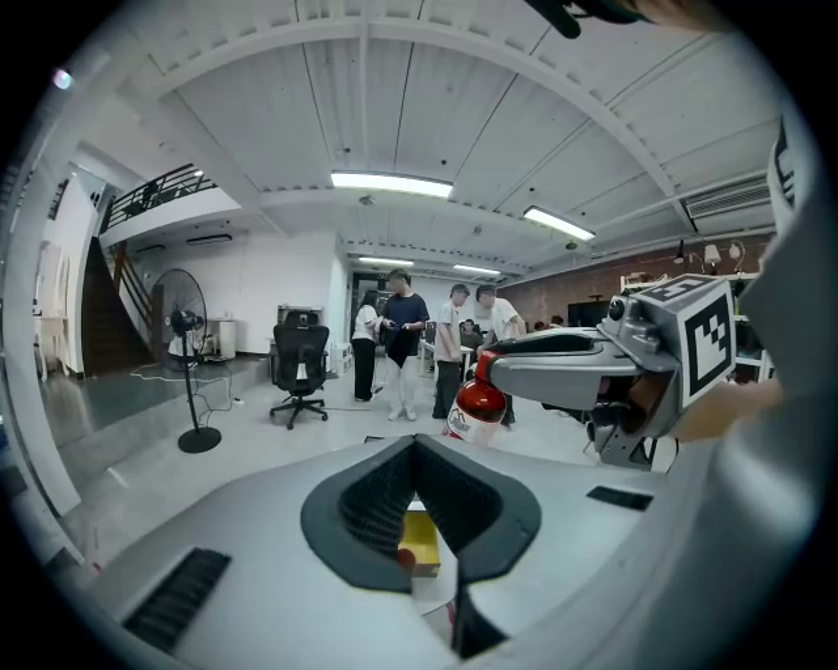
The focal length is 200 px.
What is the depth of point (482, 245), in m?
3.982
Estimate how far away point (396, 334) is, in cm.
204.4
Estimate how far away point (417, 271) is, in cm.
503.2
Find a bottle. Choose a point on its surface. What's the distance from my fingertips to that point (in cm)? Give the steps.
Where the fingertips would meet: pixel (433, 424), depth: about 11.0 cm
Bottle: pixel (478, 410), depth: about 15.4 cm
Forward = object depth - fingertip depth = 15.4 - 11.0 = 4.4 cm
Right of the fingertips: about 4.1 cm
Down from the fingertips: about 1.0 cm
Total distance = sqrt(forward^2 + right^2 + down^2) = sqrt(4.4^2 + 4.1^2 + 1.0^2) = 6.1 cm
